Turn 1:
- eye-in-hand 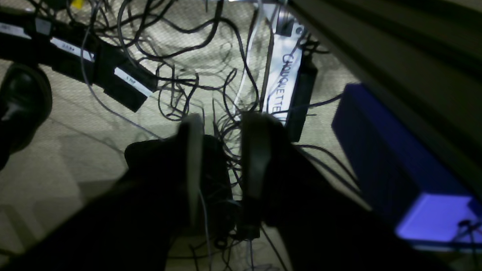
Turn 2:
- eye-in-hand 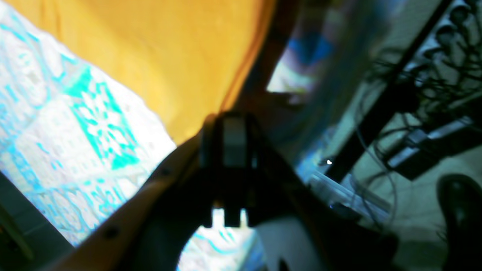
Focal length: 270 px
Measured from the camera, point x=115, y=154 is 24 centimetres away.
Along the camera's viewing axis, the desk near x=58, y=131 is 30 centimetres out.
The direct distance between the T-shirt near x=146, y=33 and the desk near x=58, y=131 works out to 23 centimetres.
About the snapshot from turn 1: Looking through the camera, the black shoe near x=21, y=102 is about 63 centimetres away.
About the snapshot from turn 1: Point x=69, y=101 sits 68 centimetres from the camera.
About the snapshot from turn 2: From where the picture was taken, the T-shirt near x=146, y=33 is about 14 centimetres away.
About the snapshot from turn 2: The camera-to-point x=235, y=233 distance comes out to 19 centimetres.
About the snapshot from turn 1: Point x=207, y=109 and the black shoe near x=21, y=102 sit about 45 centimetres from each other.
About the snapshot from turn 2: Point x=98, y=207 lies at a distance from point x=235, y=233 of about 23 centimetres.
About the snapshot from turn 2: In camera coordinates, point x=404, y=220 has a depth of 87 centimetres.
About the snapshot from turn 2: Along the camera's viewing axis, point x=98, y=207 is 33 centimetres out.
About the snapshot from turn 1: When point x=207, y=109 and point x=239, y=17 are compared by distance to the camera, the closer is point x=239, y=17.
